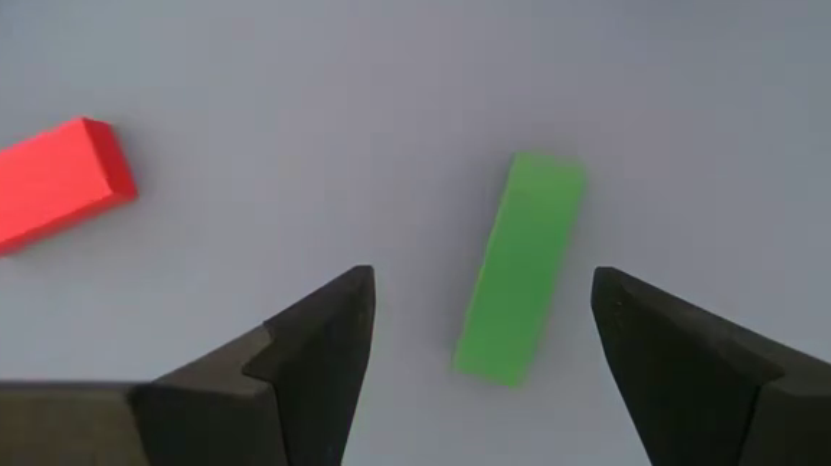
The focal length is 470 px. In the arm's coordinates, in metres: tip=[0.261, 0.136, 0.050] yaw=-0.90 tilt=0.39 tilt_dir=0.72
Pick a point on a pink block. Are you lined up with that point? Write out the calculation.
Pink block: pixel (51, 186)
Going straight down, the gripper lands at: (477, 276)
Offset right in the image ~ -0.143 m
Offset up in the image ~ 0.031 m
Image right, in the arm's axes = (cos(yaw), sin(yaw)) = (cos(-0.90), sin(-0.90)) = (0.622, -0.783)
Image up, in the arm's axes = (-sin(yaw), cos(yaw)) = (0.783, 0.622)
Move = offset right * image right + offset up * image up = -0.143 * (0.622, -0.783) + 0.031 * (0.783, 0.622) = (-0.065, 0.131) m
New position = tip + move = (0.261, 0.136) + (-0.065, 0.131) = (0.196, 0.267) m
Distance to move = sqrt((-0.065)**2 + 0.131**2) = 0.146 m
Lined up (within 0.02 m)? 0.146 >= 0.02, so no
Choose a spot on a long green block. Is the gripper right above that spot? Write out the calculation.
Long green block: pixel (522, 265)
Going straight down, the gripper lands at: (477, 276)
Offset right in the image ~ 0.014 m
Offset up in the image ~ 0.003 m
Image right, in the arm's axes = (cos(yaw), sin(yaw)) = (cos(-0.90), sin(-0.90)) = (0.622, -0.783)
Image up, in the arm's axes = (-sin(yaw), cos(yaw)) = (0.783, 0.622)
Move = offset right * image right + offset up * image up = 0.014 * (0.622, -0.783) + 0.003 * (0.783, 0.622) = (0.011, -0.009) m
New position = tip + move = (0.261, 0.136) + (0.011, -0.009) = (0.272, 0.127) m
Distance to move = sqrt(0.011**2 + (-0.009)**2) = 0.014 m
Lined up (within 0.02 m)? 0.014 < 0.02, so yes
